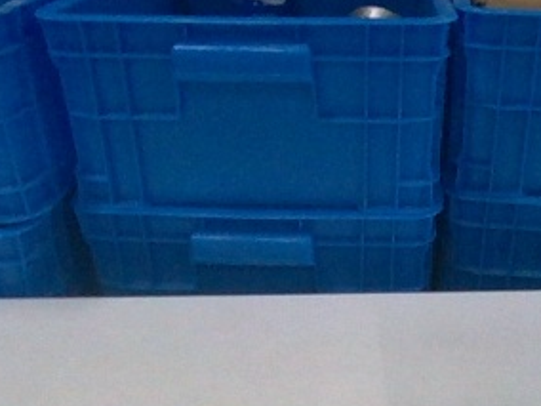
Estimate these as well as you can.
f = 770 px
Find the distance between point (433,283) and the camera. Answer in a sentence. From the lens, point (433,283) is about 74.5cm away.
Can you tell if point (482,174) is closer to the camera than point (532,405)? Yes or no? no
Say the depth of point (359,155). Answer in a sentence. Point (359,155) sits 62.6cm from the camera.
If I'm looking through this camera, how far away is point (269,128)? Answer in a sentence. The depth of point (269,128) is 62.4cm.
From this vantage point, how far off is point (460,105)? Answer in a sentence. Measured from the camera, point (460,105) is 65.1cm away.
